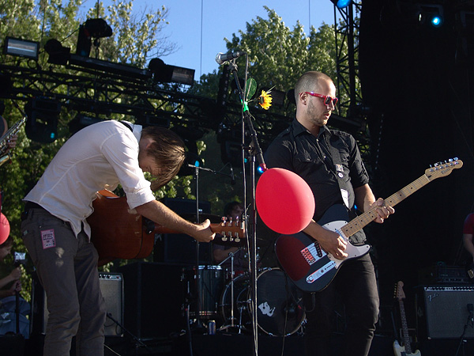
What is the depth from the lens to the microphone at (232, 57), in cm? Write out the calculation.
Edge pixels: (216, 62), (245, 52)
Actual size parallel to the image plane ~ 22.3 cm
Apparent size = sqrt((245 - 216)**2 + (62 - 52)**2) = 31 px
Focal length ~ 530 px
Depth = focal length * actual size / apparent size = 530 * 22.3 / 31 = 381.3 cm
